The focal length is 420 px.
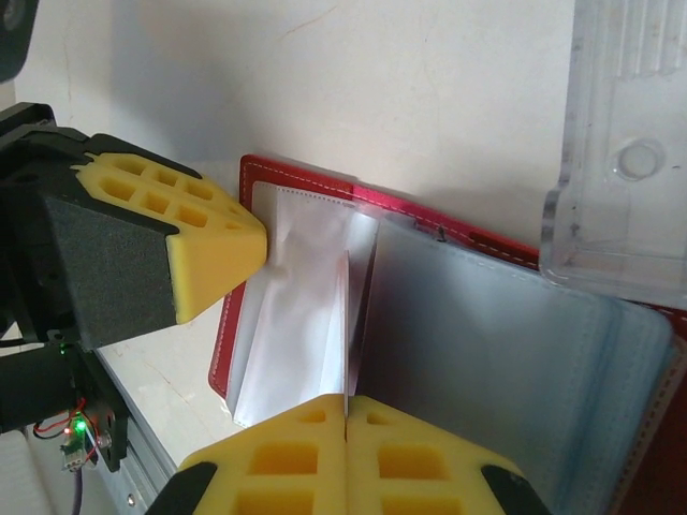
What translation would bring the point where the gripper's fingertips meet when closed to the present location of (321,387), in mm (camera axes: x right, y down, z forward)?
(-8, 9, 44)

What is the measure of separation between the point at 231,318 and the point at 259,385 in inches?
1.29

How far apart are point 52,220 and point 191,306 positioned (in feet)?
0.152

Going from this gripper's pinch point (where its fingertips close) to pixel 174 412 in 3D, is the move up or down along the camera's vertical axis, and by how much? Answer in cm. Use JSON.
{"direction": "down", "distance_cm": 6.0}

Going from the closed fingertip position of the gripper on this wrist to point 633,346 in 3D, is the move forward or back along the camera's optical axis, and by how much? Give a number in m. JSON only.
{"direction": "back", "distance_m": 0.017}

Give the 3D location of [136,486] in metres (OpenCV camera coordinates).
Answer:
(-0.157, 0.176, 0.321)

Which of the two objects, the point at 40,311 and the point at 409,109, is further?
the point at 40,311

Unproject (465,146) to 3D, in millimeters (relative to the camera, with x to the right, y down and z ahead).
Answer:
(30, -27, 101)

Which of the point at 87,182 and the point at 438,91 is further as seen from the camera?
the point at 87,182

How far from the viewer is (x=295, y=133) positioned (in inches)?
5.57

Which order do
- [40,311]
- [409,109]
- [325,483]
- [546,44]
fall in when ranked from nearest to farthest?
[325,483], [546,44], [409,109], [40,311]

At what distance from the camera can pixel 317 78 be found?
13.1 cm

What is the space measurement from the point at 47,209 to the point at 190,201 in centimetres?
4.1

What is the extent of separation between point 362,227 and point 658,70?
0.246 feet

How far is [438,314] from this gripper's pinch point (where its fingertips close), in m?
0.032

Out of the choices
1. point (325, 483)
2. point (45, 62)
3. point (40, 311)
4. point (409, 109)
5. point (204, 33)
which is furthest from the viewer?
point (45, 62)

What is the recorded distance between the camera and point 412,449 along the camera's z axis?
0.233 feet

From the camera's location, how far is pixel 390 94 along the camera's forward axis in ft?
0.371

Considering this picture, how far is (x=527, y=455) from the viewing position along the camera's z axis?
3.65 inches

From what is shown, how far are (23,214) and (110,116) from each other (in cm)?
17.0

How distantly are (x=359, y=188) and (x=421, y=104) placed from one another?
0.029 metres

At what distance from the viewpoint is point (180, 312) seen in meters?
0.137

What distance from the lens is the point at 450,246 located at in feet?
0.334

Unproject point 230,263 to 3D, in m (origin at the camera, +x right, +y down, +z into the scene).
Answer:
(-0.038, 0.002, 0.143)

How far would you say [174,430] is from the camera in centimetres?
25.8

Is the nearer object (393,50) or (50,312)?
(393,50)

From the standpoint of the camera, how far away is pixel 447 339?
0.103 meters
